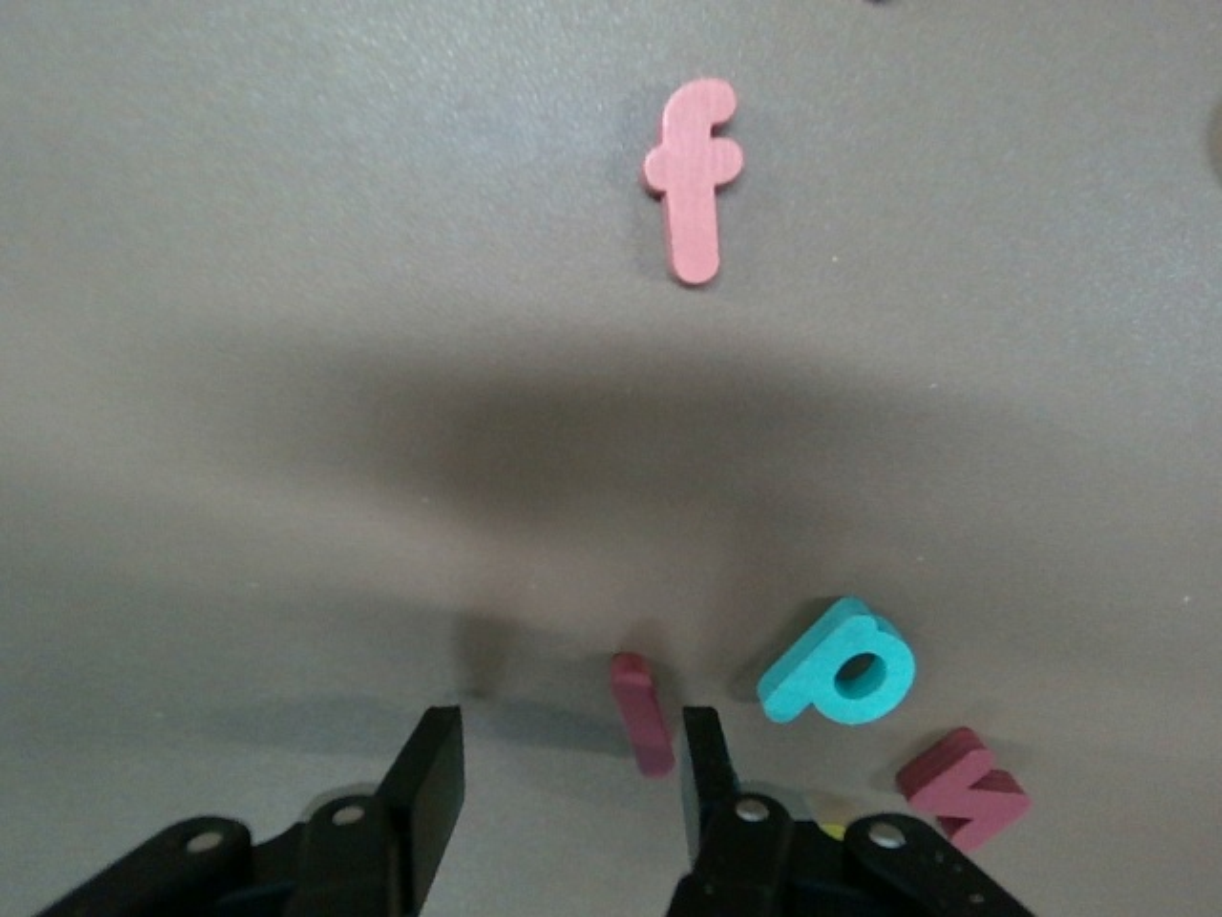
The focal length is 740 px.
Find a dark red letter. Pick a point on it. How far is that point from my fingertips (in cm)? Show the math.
Where the fingertips would meet: at (570, 746), depth ≈ 16.4 cm
Dark red letter: at (963, 789), depth ≈ 16.8 cm
Forward = object depth − fingertip depth = 16.8 − 16.4 = 0.4 cm
Right of the fingertips ≈ 9.0 cm
Down from the fingertips ≈ 1.2 cm
Distance = √(forward² + right² + down²) = √(0.4² + 9.0² + 1.2²) = 9.1 cm
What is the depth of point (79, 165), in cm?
12.6
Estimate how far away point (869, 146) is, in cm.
13.3
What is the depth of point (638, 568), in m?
0.155
